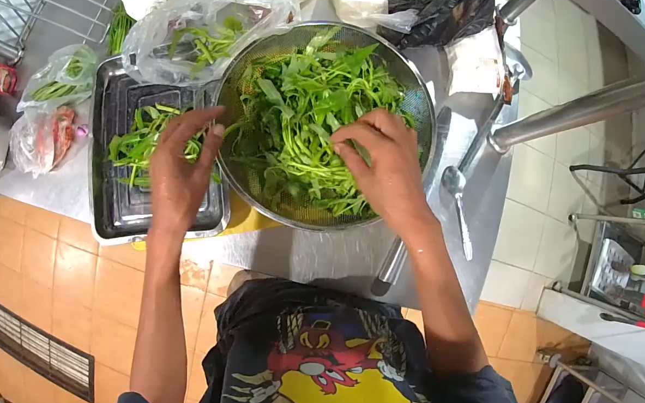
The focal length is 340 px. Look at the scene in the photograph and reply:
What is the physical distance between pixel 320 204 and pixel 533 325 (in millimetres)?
1600

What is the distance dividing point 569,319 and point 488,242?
1.177 metres

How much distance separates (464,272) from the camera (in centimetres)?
56.1

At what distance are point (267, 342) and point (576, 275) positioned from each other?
1.811 metres

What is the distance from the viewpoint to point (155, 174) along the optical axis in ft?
1.058

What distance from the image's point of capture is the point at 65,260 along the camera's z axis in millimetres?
1308

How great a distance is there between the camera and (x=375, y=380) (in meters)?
0.309

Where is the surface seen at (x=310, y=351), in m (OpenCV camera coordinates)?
(-0.012, 0.171, 0.357)

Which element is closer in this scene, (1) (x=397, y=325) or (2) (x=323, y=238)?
(1) (x=397, y=325)

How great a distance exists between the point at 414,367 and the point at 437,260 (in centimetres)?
14.7

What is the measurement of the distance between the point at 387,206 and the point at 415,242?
0.047 meters

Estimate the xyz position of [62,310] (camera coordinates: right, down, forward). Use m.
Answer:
(-1.367, 0.542, 1.304)

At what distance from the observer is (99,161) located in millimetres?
488

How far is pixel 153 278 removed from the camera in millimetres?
320

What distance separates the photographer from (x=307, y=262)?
542 millimetres

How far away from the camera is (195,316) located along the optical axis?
1.363 metres

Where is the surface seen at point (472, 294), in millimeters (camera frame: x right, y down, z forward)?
(285, 167, 568)

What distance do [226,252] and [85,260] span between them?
726 millimetres

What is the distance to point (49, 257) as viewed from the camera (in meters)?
1.318
